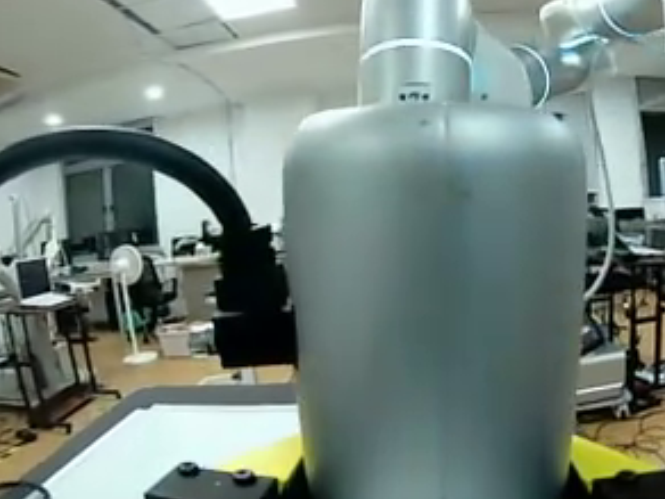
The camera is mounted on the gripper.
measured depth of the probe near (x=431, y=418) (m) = 0.07
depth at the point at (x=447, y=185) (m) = 0.07
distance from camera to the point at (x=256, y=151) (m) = 5.34
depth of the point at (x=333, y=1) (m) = 3.31
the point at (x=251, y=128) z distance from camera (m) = 5.33
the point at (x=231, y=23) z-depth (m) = 3.54
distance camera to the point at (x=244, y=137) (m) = 5.35
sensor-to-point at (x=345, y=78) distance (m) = 5.03
